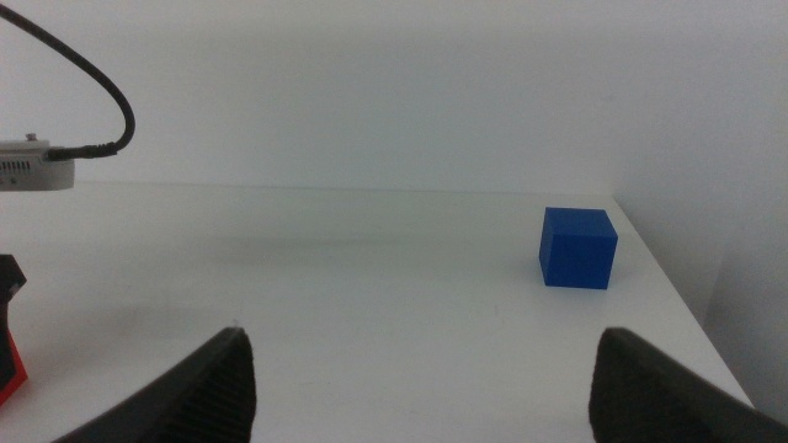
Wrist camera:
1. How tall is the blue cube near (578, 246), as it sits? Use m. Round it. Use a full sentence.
The blue cube near (578, 246) rises 0.05 m from the table.
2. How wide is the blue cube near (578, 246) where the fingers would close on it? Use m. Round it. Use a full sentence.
The width of the blue cube near (578, 246) is 0.06 m.
